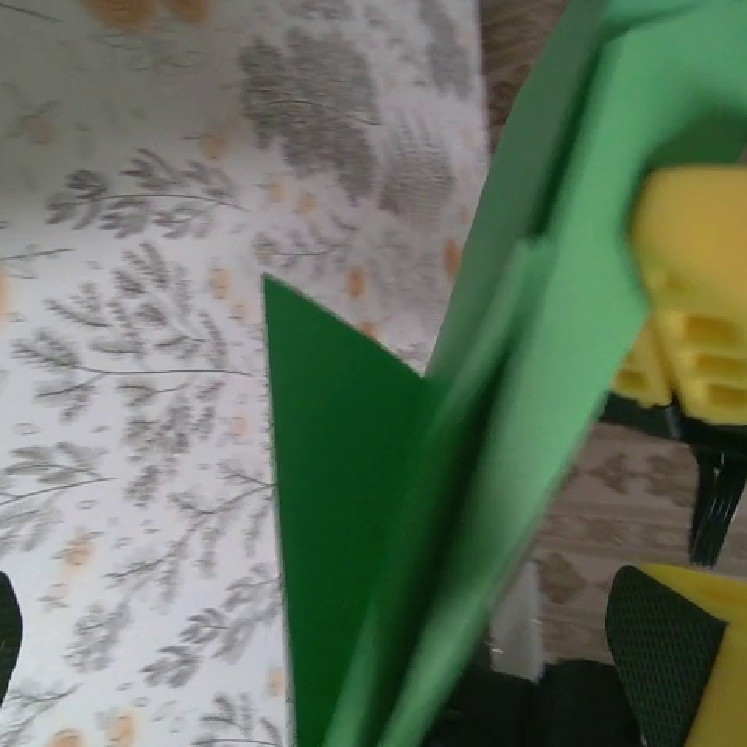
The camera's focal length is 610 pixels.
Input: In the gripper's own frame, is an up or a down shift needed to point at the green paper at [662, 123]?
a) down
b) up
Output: b
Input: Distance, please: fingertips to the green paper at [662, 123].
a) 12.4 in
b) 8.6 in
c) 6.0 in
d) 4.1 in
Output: d
